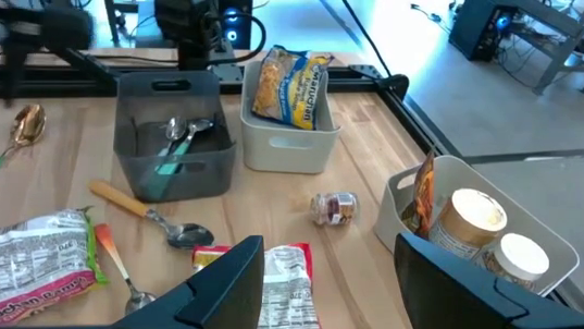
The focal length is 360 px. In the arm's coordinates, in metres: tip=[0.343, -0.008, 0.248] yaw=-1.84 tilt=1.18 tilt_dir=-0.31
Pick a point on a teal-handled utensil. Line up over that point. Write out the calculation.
Teal-handled utensil: pixel (165, 167)
Spot straight below the gripper: below the picture
Offset right in the picture ≈ -0.153 m
Offset up in the picture ≈ 0.251 m
Picture right, in the arm's axes = (cos(yaw), sin(yaw)) = (cos(-1.84), sin(-1.84)) = (-0.266, -0.964)
Picture up, in the arm's axes = (-sin(yaw), cos(yaw)) = (0.964, -0.266)
Move = offset right × picture right + offset up × picture up = -0.153 × (-0.266, -0.964) + 0.251 × (0.964, -0.266) = (0.283, 0.081) m
Target = tip + move = (0.343, -0.008) + (0.283, 0.081) = (0.626, 0.073) m
Distance to move = √(0.283² + 0.081²) = 0.294 m
Lined up before the move (within 0.02 m)? 0.294 ≥ 0.02, so no
